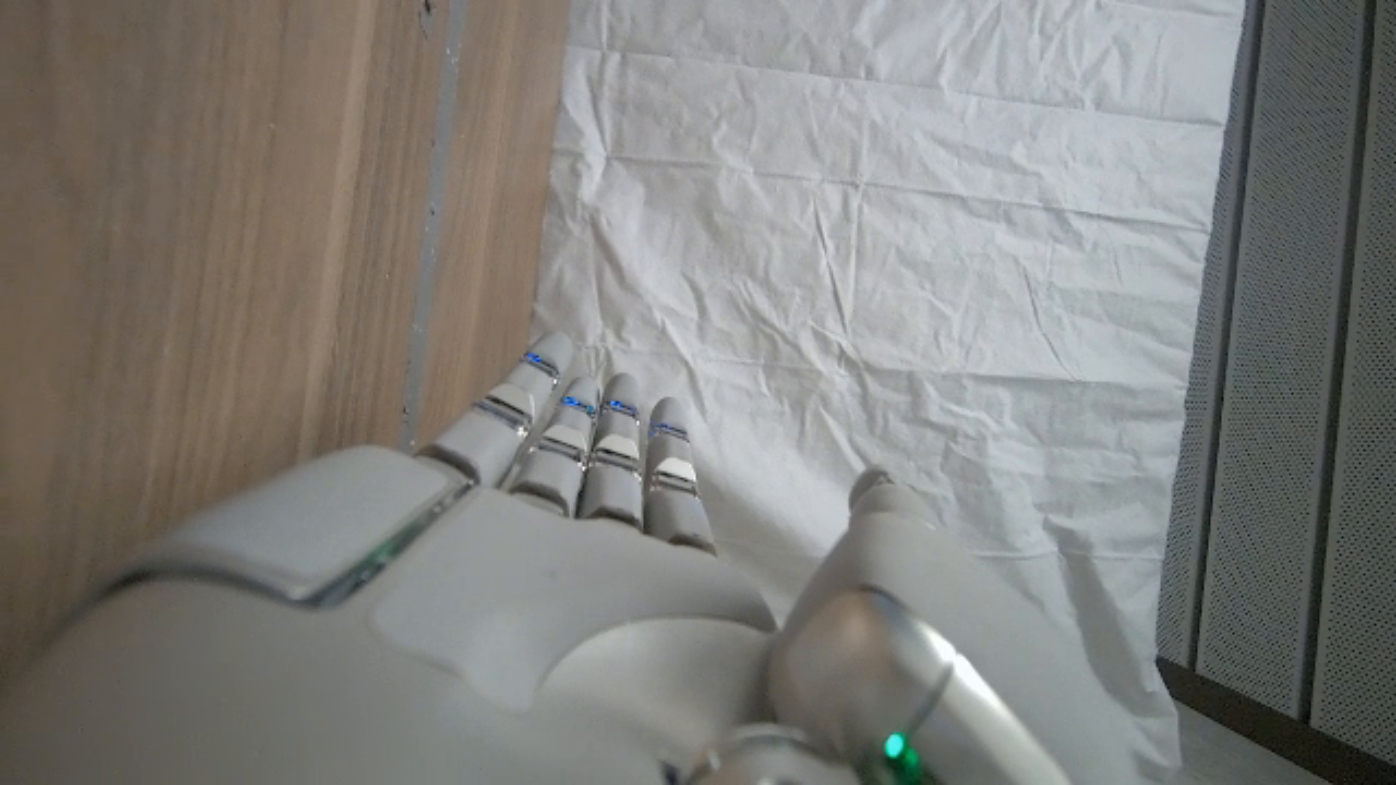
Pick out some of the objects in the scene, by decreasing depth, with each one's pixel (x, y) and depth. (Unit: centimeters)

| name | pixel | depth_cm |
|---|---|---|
| gray perforated metal panel | [1178, 600] | 123.7 |
| white cloth sheet | [954, 247] | 58.3 |
| brown wooden panel | [509, 83] | 38.0 |

